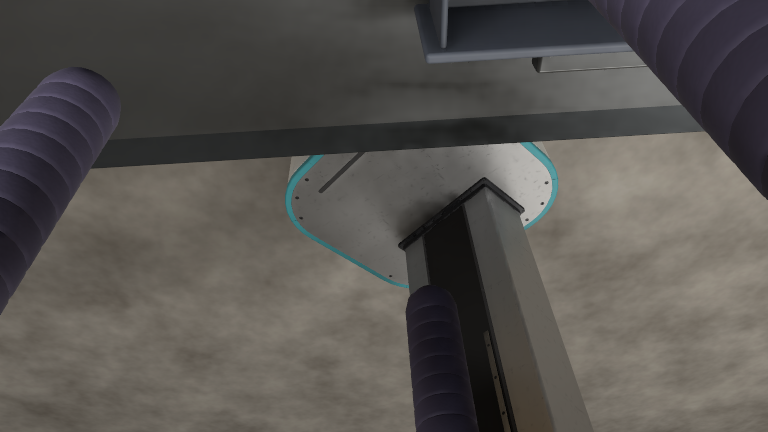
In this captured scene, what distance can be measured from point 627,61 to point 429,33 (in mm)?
95

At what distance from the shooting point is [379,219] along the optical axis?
1.191 metres

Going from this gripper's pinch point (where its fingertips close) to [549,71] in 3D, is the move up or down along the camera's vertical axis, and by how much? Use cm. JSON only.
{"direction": "up", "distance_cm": 4.8}

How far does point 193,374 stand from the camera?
2043 millimetres

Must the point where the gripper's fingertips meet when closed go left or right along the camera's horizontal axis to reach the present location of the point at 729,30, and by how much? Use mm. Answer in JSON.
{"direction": "right", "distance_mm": 41}

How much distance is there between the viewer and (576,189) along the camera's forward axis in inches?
59.08

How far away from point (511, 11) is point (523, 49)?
41 mm

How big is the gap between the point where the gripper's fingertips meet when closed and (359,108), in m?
0.191

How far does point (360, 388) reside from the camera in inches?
85.25

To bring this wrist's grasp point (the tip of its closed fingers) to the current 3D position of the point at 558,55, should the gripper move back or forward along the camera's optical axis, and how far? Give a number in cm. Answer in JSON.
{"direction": "forward", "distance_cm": 9.9}

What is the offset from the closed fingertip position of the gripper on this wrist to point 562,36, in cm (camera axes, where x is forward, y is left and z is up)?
(10.3, -8.5, 6.0)

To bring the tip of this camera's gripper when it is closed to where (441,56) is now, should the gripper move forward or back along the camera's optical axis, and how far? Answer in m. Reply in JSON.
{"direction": "forward", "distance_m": 0.096}

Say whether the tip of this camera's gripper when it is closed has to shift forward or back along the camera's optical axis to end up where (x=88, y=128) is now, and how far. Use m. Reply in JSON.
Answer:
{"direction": "back", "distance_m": 0.030}

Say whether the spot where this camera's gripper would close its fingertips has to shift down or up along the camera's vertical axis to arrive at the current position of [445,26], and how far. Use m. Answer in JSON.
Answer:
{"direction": "up", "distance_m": 0.060}

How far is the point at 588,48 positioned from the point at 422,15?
8.1 cm

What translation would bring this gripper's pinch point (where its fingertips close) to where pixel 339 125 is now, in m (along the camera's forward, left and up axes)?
(0.193, 0.023, 0.035)

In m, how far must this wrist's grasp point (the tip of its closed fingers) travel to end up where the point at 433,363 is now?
0.067

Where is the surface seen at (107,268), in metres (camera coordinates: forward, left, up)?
(1.632, 0.842, -0.160)

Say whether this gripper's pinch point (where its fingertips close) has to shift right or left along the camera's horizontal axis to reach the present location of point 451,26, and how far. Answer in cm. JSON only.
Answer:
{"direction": "right", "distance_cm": 3.7}

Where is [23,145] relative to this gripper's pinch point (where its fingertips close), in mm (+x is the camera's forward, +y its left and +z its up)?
(-43, 60, -9)
